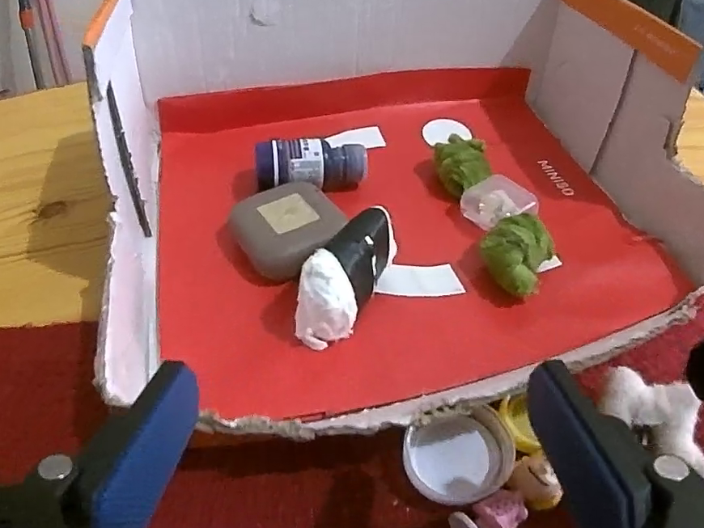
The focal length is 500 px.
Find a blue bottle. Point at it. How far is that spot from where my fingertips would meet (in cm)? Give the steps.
Where the fingertips would meet: at (361, 363), depth: about 13.1 cm
Blue bottle: at (309, 164), depth: about 24.7 cm
Forward = object depth - fingertip depth = 24.7 - 13.1 = 11.6 cm
Right of the fingertips: about -2.6 cm
Down from the fingertips: about -7.0 cm
Straight-line distance = sqrt(forward^2 + right^2 + down^2) = sqrt(11.6^2 + (-2.6)^2 + (-7.0)^2) = 13.8 cm
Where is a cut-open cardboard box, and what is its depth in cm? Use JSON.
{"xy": [313, 31], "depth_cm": 28.0}
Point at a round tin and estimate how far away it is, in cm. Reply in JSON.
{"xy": [455, 455], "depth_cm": 16.9}
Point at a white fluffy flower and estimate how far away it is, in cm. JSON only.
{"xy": [657, 407], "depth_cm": 16.7}
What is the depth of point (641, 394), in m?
0.171
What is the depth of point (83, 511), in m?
0.061
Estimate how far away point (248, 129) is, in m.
0.301
